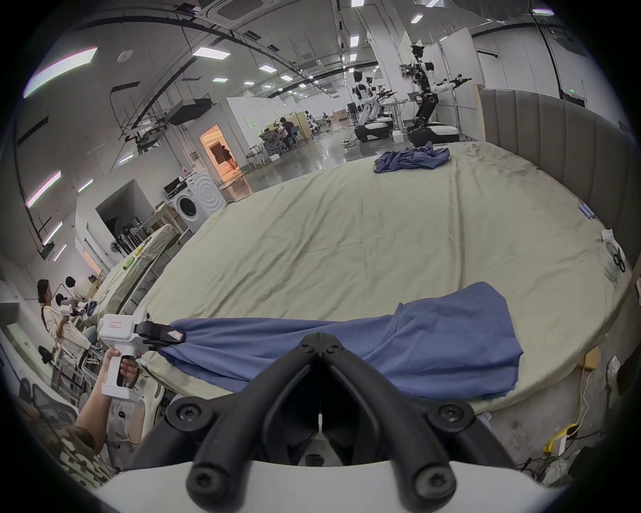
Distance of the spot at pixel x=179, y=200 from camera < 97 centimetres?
nope

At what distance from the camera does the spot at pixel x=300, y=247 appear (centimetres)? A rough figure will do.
51 centimetres.

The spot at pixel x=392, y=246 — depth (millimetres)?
I'd estimate 395 millimetres.

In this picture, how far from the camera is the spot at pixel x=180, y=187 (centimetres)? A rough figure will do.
I'd estimate 225 centimetres.

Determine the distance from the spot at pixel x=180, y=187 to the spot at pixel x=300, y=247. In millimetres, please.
I'd say 2891 millimetres.

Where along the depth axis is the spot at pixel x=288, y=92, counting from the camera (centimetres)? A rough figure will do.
The depth is 579 centimetres.

